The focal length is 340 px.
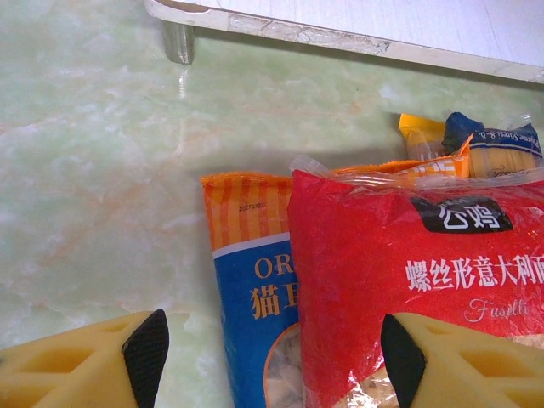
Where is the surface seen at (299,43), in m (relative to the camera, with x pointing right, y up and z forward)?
(0.025, 0.147, 0.305)

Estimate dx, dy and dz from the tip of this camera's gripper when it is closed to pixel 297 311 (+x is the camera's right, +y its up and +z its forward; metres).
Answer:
(0.011, -0.024, 0.072)

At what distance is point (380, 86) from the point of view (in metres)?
0.31

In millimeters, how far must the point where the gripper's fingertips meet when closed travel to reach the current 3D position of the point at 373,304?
62

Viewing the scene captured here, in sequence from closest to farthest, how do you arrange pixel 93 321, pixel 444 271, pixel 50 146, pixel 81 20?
pixel 444 271 < pixel 93 321 < pixel 50 146 < pixel 81 20

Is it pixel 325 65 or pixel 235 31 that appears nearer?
pixel 235 31

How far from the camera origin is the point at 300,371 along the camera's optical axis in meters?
0.16

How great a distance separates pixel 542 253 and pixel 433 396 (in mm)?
133

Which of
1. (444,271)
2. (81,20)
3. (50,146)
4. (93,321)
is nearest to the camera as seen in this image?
(444,271)

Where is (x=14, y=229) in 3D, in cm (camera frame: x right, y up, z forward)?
(-15.8, -1.6, 20.2)

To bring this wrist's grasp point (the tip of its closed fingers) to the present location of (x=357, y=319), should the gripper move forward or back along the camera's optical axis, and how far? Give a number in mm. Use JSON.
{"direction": "forward", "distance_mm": 44}

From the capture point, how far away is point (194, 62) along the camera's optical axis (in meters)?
0.27

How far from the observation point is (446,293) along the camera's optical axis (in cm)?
14.2

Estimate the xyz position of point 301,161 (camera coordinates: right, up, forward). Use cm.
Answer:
(2.3, 3.3, 26.2)

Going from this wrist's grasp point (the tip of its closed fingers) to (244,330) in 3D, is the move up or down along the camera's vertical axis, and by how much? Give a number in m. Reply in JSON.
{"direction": "down", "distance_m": 0.035}

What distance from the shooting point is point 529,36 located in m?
0.28

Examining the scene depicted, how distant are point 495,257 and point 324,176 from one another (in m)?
0.09

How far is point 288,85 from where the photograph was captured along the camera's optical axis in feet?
0.94

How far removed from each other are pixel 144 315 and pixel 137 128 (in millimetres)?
188

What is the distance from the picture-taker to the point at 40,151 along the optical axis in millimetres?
221

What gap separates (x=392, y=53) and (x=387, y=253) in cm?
17.8

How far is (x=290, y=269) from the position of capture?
17.5cm

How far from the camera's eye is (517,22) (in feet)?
0.92

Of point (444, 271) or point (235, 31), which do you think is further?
point (235, 31)

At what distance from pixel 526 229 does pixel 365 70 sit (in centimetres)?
20.7

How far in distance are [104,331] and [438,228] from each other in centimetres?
13.8

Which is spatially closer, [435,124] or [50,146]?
[50,146]
